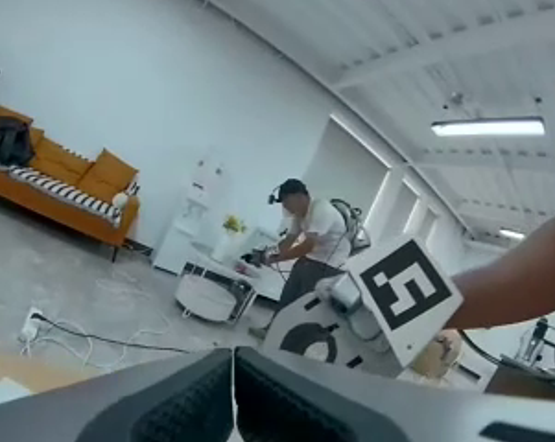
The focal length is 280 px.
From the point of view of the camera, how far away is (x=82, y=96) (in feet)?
7.085

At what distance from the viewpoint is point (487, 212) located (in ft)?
15.784

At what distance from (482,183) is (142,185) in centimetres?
510.0

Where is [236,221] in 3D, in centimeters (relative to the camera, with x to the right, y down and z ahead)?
(-28.0, 0.6, 191.2)

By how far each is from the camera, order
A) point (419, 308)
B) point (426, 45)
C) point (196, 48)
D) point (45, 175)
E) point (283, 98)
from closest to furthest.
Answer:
point (419, 308) → point (45, 175) → point (426, 45) → point (196, 48) → point (283, 98)

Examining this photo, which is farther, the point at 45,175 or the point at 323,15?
the point at 323,15

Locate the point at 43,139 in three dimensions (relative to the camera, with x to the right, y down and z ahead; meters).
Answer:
(-2.098, -0.762, 1.930)

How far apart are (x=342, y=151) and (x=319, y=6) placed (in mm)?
1958

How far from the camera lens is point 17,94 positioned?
1.825 metres

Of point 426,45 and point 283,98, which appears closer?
point 426,45

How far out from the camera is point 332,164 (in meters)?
3.855

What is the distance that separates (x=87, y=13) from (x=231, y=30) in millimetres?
1577

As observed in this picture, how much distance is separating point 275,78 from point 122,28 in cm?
180.7

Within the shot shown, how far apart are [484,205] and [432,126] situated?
3041 millimetres

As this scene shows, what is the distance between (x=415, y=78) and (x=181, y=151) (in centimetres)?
270.2

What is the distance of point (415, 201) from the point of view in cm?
503.8

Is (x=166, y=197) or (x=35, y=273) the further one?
(x=166, y=197)

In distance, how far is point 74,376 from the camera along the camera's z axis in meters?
0.327

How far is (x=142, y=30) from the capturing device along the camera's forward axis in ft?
7.610

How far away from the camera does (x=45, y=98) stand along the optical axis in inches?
77.82

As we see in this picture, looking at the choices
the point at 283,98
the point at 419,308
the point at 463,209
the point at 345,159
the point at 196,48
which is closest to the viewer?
the point at 419,308

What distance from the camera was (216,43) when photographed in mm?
2721

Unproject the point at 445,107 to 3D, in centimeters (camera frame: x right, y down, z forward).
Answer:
(199.9, -130.8, 296.8)
